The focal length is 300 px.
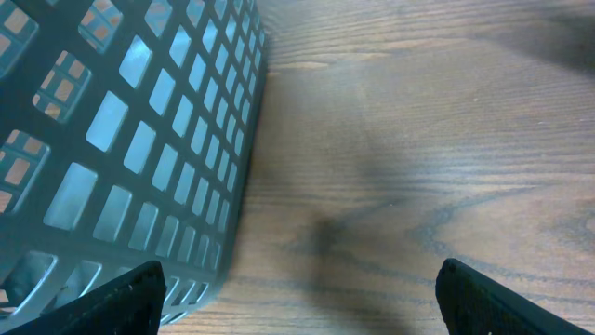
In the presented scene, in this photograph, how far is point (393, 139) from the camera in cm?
30.5

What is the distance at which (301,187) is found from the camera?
0.305m

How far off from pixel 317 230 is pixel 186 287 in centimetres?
12.2

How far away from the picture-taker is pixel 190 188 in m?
0.201

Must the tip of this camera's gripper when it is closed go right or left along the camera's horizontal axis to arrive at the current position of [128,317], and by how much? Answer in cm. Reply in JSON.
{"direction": "left", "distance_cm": 4.4}

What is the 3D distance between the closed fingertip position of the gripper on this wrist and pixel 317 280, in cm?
18.0

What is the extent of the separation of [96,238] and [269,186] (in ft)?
0.633

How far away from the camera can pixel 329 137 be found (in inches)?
12.72

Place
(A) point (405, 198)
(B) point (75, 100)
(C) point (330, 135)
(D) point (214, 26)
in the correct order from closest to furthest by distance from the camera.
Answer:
1. (B) point (75, 100)
2. (D) point (214, 26)
3. (A) point (405, 198)
4. (C) point (330, 135)

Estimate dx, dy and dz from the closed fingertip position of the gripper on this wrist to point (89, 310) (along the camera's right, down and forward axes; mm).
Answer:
(-43, -4, -33)

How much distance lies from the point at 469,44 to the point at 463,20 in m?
0.039

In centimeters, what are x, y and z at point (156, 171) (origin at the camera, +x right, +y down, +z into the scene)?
(-8.0, 0.2, 16.6)

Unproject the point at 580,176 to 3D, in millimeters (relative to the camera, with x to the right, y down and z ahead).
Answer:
(232, 7, 249)

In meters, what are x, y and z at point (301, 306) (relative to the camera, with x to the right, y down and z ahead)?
(0.000, 0.118, 0.256)

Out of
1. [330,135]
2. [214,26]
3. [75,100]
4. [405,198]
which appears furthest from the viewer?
[330,135]

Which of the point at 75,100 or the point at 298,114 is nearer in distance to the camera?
the point at 75,100

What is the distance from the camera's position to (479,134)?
28.6 centimetres

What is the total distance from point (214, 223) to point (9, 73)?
6.43 inches

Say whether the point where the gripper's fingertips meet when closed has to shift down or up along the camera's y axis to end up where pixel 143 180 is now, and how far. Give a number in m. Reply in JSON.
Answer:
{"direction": "up", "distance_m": 0.027}

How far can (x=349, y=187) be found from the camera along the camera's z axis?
29.3 centimetres

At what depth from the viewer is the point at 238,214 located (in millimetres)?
308

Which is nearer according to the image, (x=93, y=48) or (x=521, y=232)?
(x=93, y=48)

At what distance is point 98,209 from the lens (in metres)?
0.130

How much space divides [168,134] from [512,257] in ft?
0.874

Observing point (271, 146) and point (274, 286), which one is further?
point (271, 146)

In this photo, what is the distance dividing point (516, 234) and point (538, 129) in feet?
0.340

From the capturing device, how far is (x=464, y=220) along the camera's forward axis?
0.256 m
